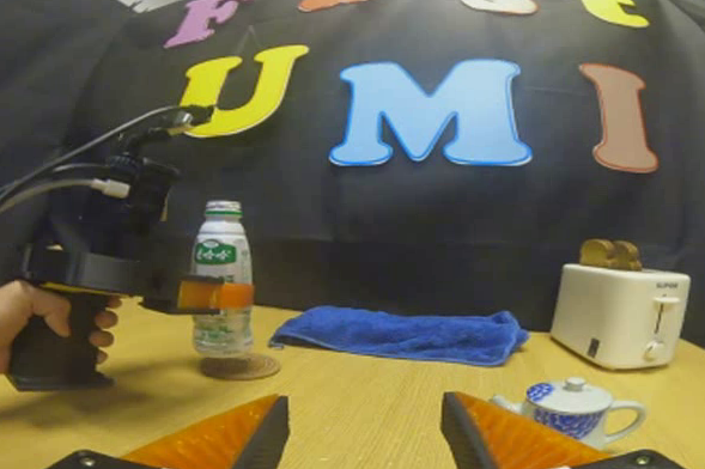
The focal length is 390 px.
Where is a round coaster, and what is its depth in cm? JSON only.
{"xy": [251, 367], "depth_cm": 43.9}
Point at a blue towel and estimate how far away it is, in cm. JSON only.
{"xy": [475, 340], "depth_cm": 50.8}
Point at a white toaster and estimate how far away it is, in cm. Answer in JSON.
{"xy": [619, 314], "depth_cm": 38.7}
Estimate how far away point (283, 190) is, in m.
0.722
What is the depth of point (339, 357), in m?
0.501
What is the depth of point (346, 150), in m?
0.669
